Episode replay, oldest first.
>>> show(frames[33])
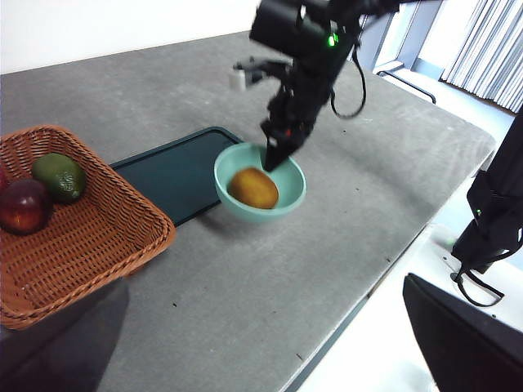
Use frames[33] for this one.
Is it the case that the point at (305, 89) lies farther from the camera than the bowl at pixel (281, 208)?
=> no
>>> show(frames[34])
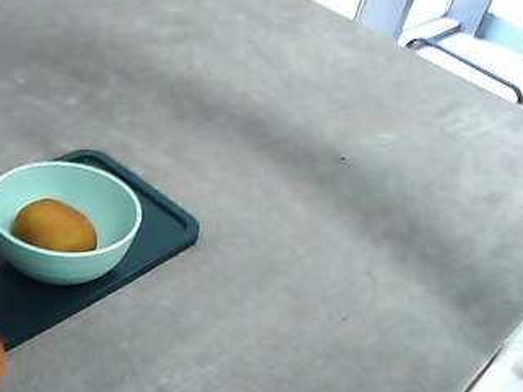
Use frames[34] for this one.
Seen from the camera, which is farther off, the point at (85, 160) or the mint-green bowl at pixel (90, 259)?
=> point at (85, 160)
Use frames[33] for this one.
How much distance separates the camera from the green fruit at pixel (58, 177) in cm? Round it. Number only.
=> 48
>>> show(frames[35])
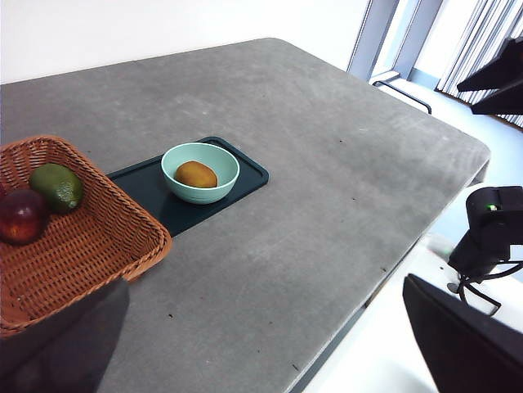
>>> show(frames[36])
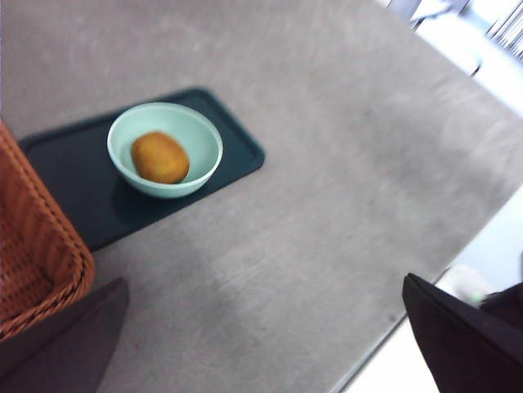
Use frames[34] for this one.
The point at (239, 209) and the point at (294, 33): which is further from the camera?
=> point at (294, 33)
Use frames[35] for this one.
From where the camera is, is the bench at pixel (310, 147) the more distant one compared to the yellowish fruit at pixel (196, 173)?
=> yes
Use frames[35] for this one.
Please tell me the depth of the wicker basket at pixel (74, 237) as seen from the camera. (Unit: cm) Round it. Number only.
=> 49
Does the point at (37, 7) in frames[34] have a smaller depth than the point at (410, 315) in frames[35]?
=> no
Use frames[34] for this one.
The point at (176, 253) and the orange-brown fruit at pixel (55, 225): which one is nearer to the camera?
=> orange-brown fruit at pixel (55, 225)
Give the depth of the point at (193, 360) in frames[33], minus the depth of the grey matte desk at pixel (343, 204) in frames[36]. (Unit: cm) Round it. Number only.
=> -11
